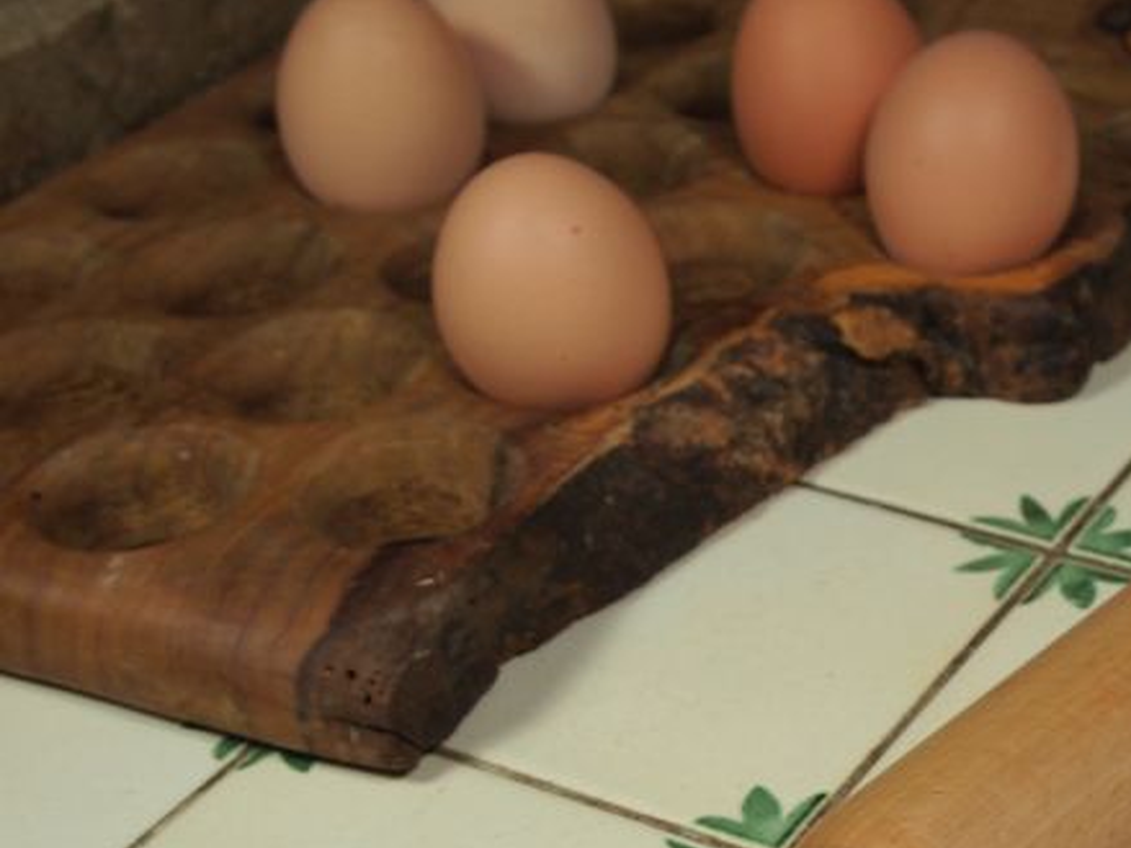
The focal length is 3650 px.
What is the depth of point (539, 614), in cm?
72.7
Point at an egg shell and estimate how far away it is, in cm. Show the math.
Pixel: (550, 284)
Opposite edges: (493, 166), (606, 398)
Apparent size = √((606 − 493)² + (398 − 166)²) = 258 px
Real size ≈ 5.3 cm
Distance = focal length × real size / apparent size = 3650 × 5.3 / 258 = 75.0 cm
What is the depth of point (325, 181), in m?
0.825
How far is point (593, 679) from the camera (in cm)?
72.4
